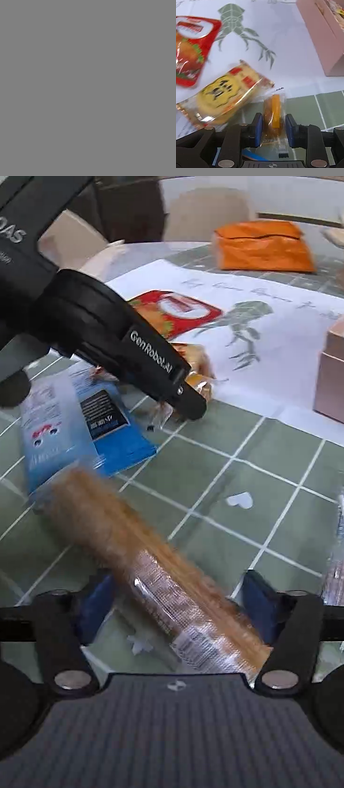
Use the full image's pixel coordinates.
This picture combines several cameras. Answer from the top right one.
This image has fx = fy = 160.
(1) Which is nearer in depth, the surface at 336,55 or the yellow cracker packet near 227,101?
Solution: yellow cracker packet near 227,101
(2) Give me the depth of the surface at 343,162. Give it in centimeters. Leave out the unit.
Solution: 5.6
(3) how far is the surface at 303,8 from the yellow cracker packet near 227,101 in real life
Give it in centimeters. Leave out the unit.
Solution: 23.5
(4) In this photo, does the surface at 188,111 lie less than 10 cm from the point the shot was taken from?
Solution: no
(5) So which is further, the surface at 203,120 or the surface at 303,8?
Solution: surface at 303,8
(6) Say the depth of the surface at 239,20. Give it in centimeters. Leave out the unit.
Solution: 25.5
